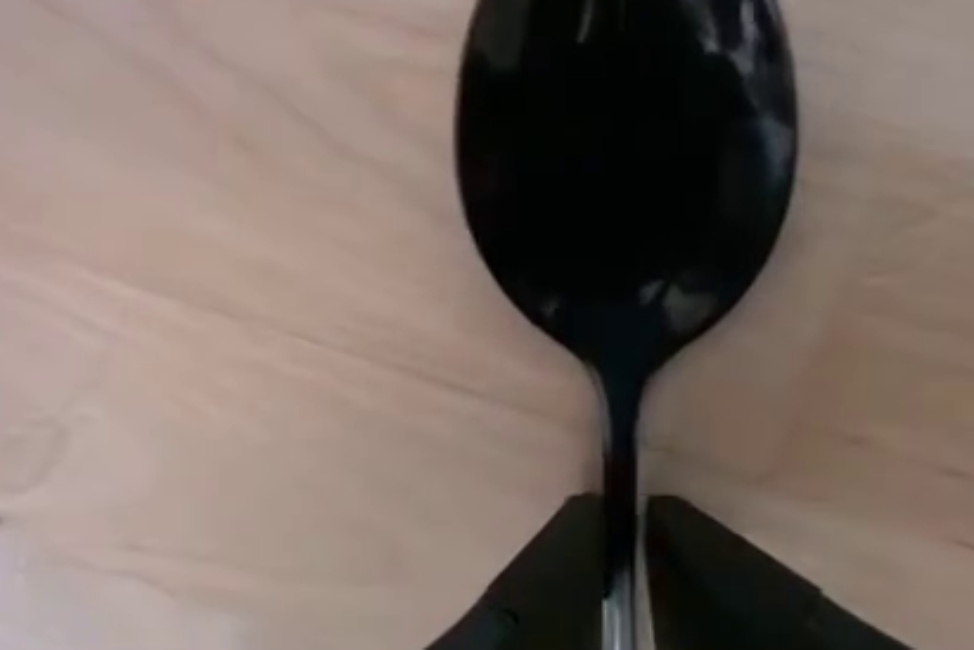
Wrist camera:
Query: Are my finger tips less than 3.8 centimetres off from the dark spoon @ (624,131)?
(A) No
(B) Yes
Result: A
